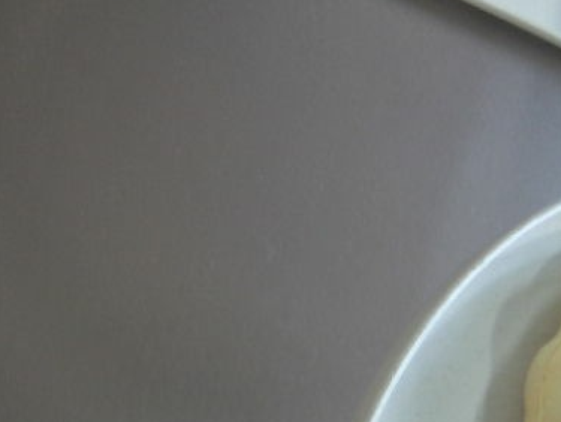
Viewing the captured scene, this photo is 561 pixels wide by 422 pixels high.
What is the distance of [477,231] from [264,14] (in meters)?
0.151

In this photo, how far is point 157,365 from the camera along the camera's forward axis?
29.4cm

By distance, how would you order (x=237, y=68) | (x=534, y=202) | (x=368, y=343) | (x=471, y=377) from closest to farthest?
(x=471, y=377) < (x=237, y=68) < (x=368, y=343) < (x=534, y=202)

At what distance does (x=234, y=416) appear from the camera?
0.307 meters

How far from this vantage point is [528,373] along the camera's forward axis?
0.203 meters

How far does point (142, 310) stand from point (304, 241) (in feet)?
0.262

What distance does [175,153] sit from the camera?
0.972ft

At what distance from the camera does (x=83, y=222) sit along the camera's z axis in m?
0.281

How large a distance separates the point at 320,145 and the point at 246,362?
105mm

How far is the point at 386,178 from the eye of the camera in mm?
337

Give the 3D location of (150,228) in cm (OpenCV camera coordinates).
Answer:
(-5.5, 0.7, 29.2)

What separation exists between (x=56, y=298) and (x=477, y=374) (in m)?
0.168

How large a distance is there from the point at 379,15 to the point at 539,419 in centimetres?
20.7

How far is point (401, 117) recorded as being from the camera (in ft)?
1.114

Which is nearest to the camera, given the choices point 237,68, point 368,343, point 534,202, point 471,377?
point 471,377

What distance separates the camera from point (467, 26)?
0.353 meters

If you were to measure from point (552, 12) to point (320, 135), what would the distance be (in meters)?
0.146

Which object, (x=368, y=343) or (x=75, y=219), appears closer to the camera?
(x=75, y=219)

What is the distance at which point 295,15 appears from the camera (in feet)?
1.043

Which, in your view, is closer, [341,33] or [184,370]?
[184,370]

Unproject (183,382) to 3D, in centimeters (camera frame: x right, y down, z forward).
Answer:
(-4.2, 7.5, 29.8)

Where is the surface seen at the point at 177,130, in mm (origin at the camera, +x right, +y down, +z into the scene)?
(-44, -34, 297)

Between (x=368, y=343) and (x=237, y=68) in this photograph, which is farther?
(x=368, y=343)
